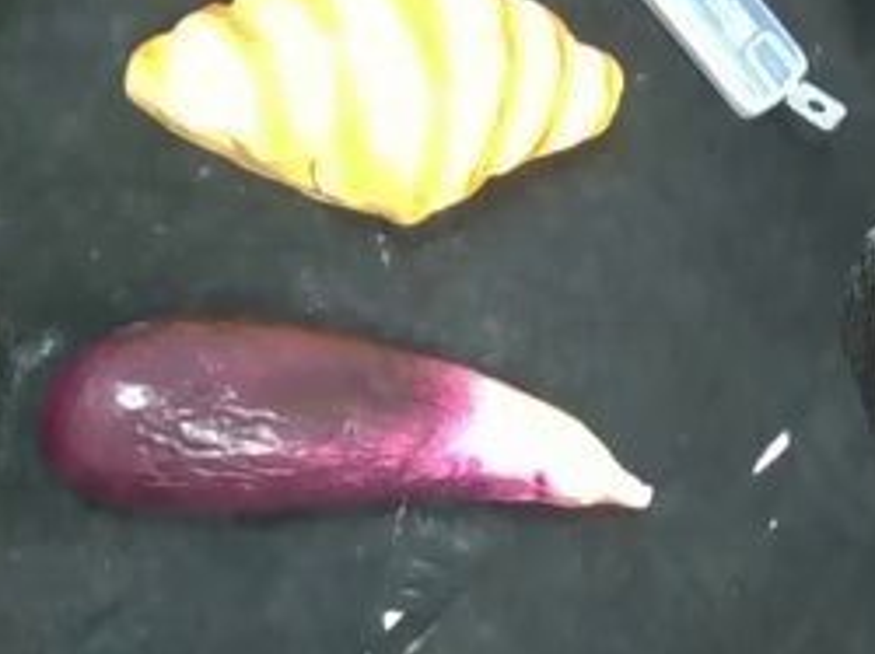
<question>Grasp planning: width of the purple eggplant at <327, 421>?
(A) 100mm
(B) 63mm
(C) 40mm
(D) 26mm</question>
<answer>(C) 40mm</answer>
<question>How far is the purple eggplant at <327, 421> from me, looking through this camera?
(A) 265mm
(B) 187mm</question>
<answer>(A) 265mm</answer>
